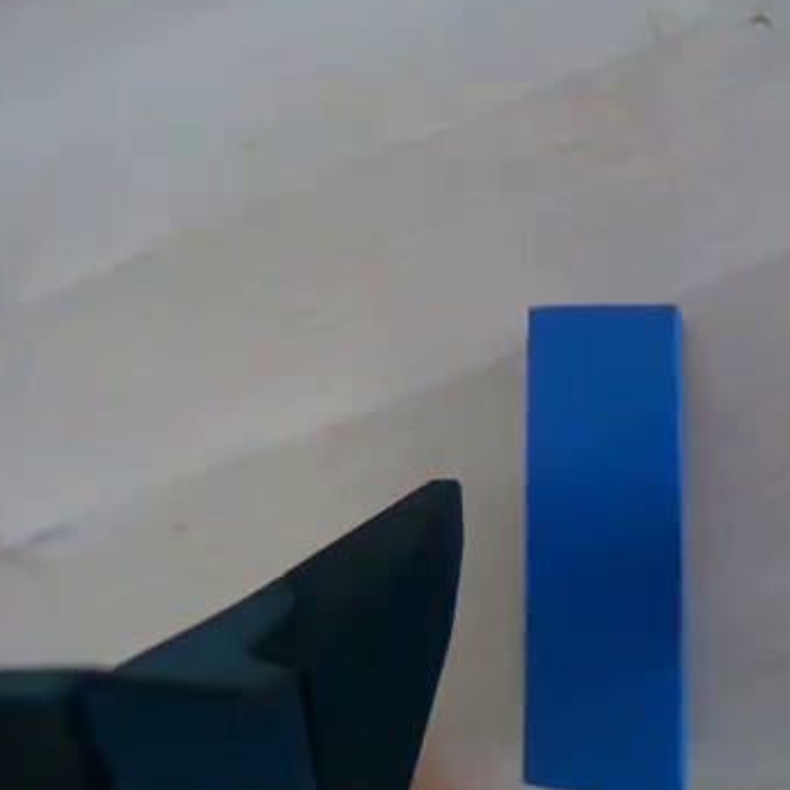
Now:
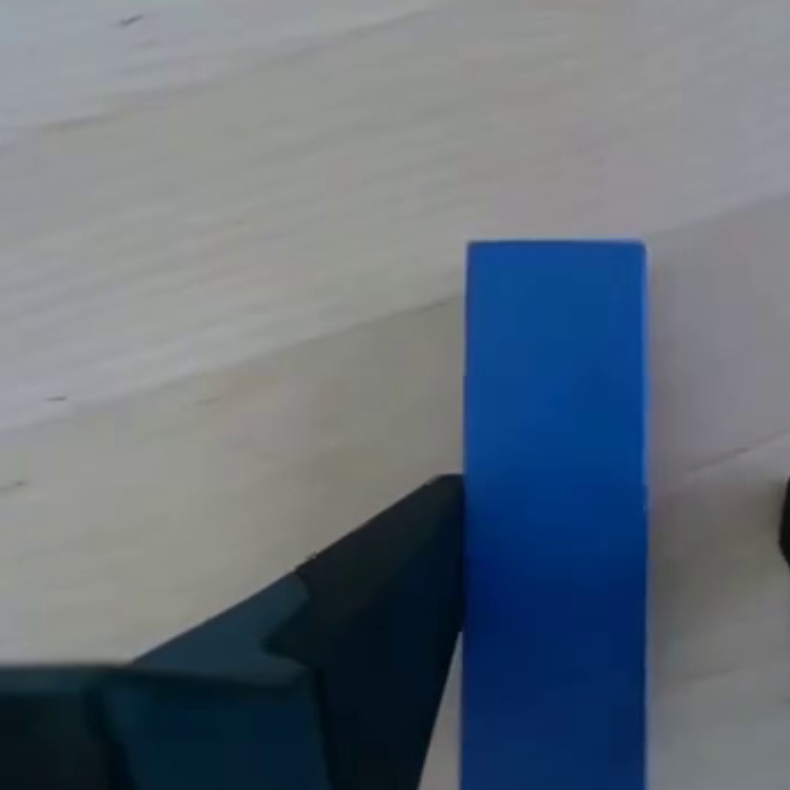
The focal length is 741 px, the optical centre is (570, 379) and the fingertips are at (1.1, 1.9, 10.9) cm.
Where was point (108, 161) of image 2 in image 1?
[240, 254]
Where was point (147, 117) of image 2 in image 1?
[269, 215]
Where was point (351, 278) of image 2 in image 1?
[439, 342]
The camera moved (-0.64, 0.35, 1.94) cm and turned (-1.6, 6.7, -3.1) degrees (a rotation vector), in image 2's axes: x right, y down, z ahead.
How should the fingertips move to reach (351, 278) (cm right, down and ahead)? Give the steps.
In image 1: (439, 342)
Lens distortion: small
Without the rotation = (439, 342) rotated by (1.6, -6.7, 3.1) degrees = (350, 310)
Shift in y = 310 - 278 = 32 px
Pixels from centre = 310 - 379 = -69 px
Depth = (focal length * move down - pixels from centre * move ahead) / shift = (741 * 0.35 - (-69) * 1.94) / 32 = (259.35 - (-133.86)) / 32 = 393.21 / 32 = 12.3 cm
Right of the camera = (x - centre x) * depth / focal length = (351 - 570) * 12.3 / 741 = -3.6 cm
Down from the camera = (y - centre y) * depth / focal length = (278 - 379) * 12.3 / 741 = -1.7 cm
Offset = (right, down, depth) - fingertips = (-3.6, -1.7, 12.3) - (1.1, 1.9, 10.9) = (-4.7, -3.6, 1.4) cm
Would the fingertips close on that exact spot? no
